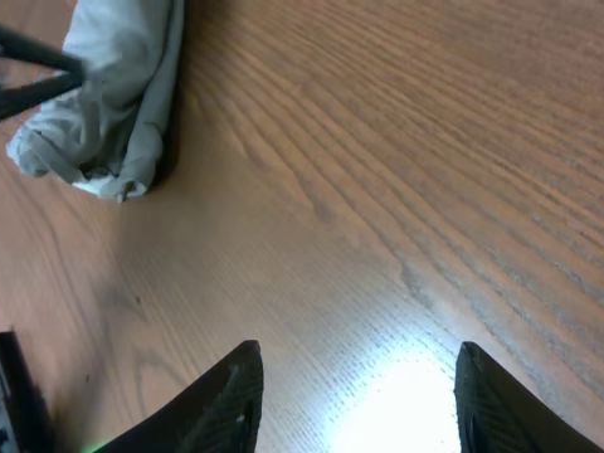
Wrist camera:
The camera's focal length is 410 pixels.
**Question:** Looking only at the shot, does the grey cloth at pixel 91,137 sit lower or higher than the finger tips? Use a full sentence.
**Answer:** In the shot, the grey cloth at pixel 91,137 appears higher than the finger tips.

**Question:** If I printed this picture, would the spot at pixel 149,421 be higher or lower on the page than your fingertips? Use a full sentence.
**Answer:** The spot at pixel 149,421 is lower in the picture.

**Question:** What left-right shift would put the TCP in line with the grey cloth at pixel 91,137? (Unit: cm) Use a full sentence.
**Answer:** To line the gripper up with the grey cloth at pixel 91,137, it needs to move 24.5 cm left.

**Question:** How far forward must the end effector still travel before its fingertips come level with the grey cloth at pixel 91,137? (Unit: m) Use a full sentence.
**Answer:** Only counting the approach direction, the grey cloth at pixel 91,137 is forward of the fingertip plane by 0.291 m.

